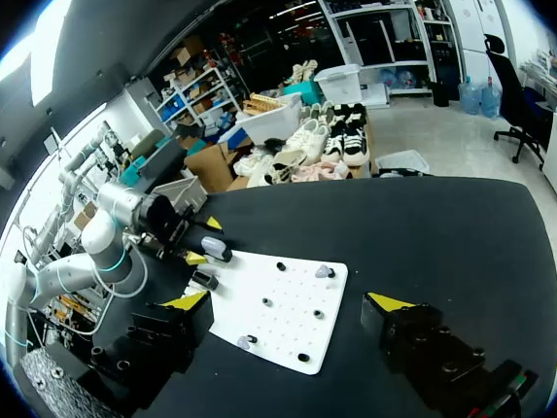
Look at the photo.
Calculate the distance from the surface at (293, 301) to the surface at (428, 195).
Straight-line distance, the surface at (293, 301) to the surface at (428, 195): 11.3 inches.

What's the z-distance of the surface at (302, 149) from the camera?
The depth of the surface at (302, 149) is 36.4 inches.

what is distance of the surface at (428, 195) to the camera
From where the picture was taken, the surface at (428, 195) is about 11.3 inches away.

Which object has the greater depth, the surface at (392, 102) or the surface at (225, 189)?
Comparing how far the surface at (392, 102) and the surface at (225, 189) are from the camera, the farther is the surface at (392, 102).

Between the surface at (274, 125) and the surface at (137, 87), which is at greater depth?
Between the surface at (274, 125) and the surface at (137, 87), the more distant from the lens is the surface at (137, 87).

